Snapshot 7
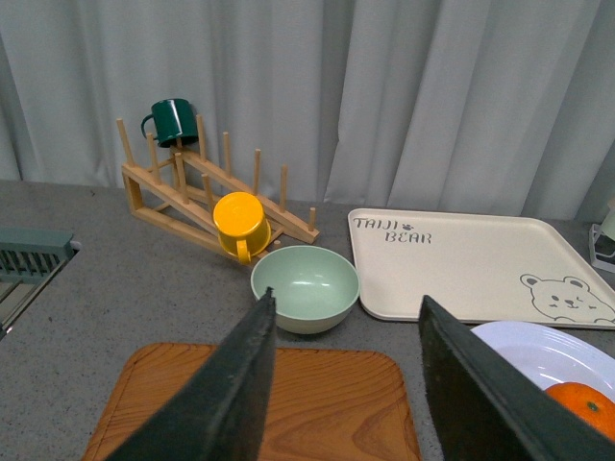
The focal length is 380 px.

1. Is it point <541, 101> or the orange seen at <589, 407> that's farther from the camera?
Point <541, 101>
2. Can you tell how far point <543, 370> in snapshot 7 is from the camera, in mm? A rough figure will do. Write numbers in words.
Four hundred forty-two millimetres
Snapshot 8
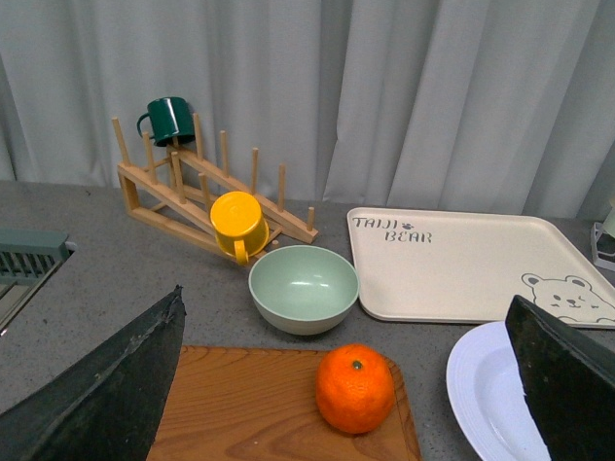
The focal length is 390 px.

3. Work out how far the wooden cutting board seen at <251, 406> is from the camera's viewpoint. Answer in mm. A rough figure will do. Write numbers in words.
Three hundred eighty-two millimetres
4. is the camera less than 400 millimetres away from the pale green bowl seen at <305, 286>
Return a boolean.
False
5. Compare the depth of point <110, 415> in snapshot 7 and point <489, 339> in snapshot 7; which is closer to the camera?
Point <110, 415> in snapshot 7
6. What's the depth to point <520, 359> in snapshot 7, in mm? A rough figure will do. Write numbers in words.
Four hundred forty-eight millimetres
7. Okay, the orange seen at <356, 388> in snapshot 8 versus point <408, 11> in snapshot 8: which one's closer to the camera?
The orange seen at <356, 388> in snapshot 8
